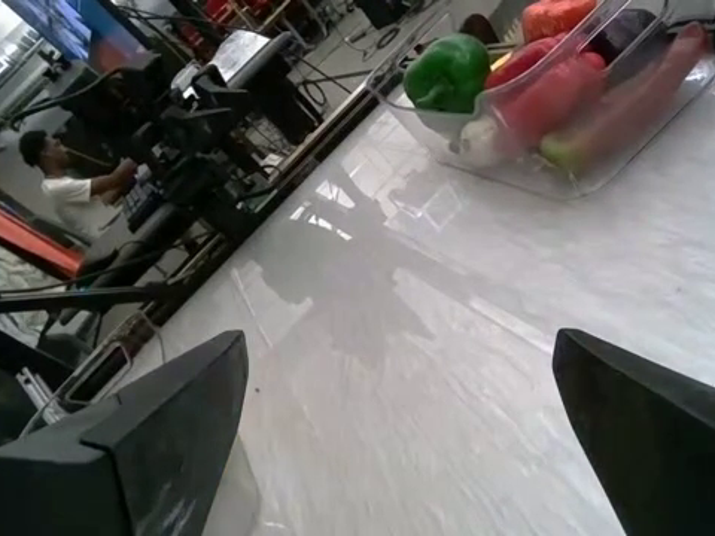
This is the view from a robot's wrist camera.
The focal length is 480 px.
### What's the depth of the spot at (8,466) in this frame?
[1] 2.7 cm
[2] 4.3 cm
2

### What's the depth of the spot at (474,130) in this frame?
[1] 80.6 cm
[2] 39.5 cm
2

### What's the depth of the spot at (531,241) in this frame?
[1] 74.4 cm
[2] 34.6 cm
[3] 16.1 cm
2

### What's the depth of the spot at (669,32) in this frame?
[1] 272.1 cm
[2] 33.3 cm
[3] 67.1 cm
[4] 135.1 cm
2

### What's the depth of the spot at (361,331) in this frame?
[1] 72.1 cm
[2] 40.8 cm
2

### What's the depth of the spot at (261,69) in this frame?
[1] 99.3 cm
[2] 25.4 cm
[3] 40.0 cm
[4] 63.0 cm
1

